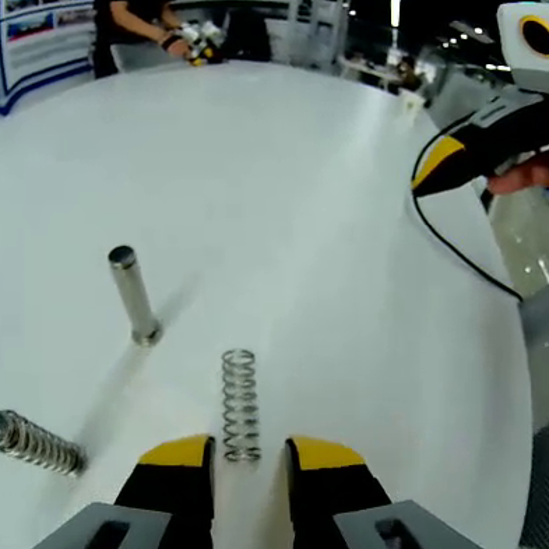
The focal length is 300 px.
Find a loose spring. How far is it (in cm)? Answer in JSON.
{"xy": [238, 404], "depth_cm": 13.3}
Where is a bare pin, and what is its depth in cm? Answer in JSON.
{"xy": [132, 294], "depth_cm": 12.1}
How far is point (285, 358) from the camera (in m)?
0.150
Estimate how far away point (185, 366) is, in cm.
14.3
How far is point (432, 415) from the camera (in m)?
0.131
